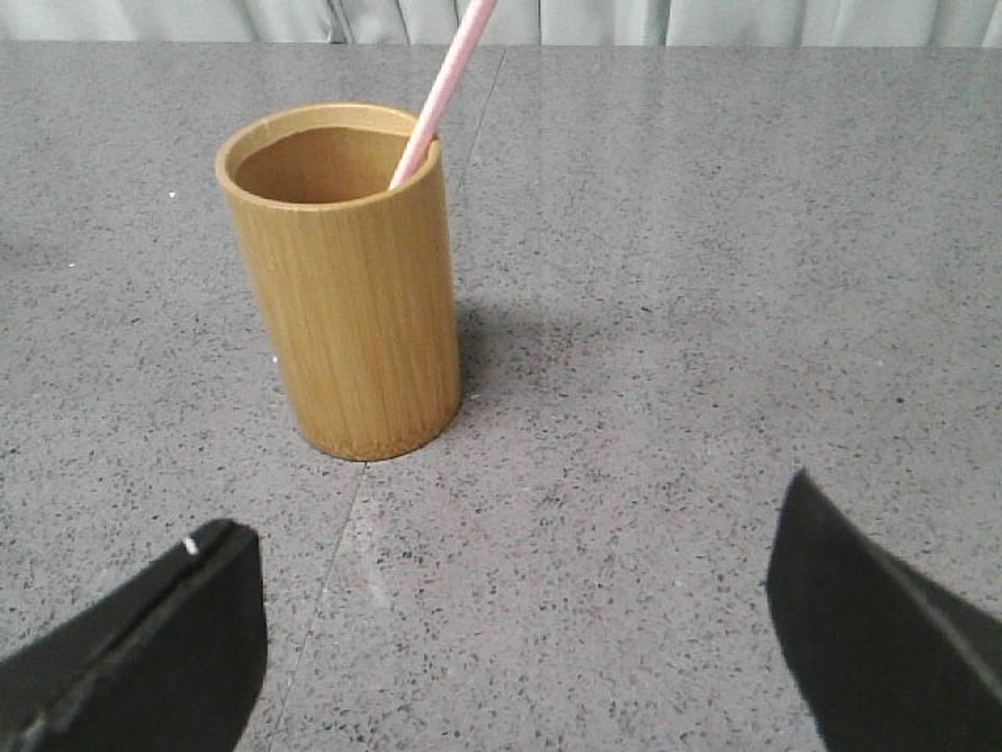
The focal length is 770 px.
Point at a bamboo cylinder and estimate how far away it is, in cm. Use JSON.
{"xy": [346, 254], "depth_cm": 27.0}
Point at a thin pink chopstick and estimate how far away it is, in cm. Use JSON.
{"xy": [423, 129], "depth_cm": 28.8}
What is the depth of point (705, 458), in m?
0.337
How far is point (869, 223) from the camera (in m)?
0.462
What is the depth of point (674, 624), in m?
0.281
